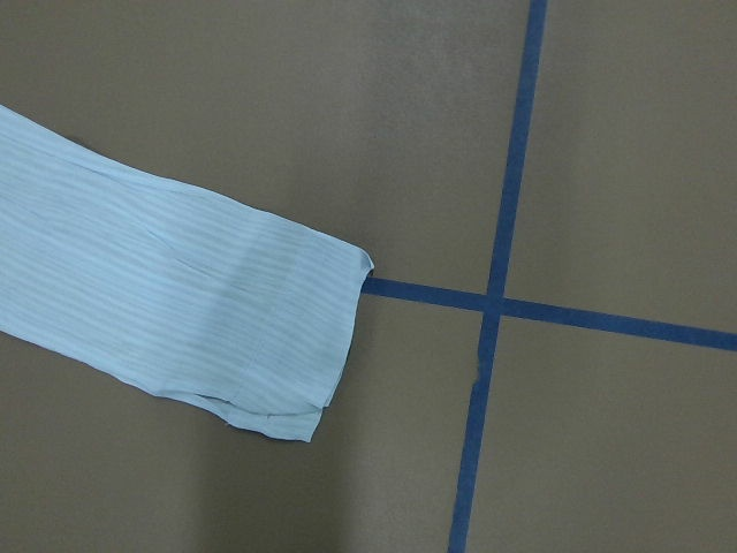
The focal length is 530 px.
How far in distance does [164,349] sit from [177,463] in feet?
0.22

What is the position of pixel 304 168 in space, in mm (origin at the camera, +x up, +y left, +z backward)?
(62, 38, -314)

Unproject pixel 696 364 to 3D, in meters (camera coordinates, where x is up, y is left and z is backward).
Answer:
(-0.051, -0.186, -0.303)

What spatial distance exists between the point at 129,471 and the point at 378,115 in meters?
0.25

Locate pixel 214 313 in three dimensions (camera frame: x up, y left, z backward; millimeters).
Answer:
(-23, 90, -309)

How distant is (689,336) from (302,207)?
0.770ft

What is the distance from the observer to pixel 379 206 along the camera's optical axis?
0.31 m

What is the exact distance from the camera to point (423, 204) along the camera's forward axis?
1.019 feet

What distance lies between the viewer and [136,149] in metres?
0.32

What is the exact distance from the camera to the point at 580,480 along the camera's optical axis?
0.992 feet

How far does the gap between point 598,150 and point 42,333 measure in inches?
13.46

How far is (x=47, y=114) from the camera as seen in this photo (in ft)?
1.05

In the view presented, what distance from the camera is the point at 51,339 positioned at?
312 mm

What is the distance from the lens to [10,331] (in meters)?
0.31

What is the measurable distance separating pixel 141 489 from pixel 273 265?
0.496 ft

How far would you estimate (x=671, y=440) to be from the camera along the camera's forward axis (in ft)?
0.99

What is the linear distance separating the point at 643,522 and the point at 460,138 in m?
0.24

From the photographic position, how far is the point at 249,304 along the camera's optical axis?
308 mm
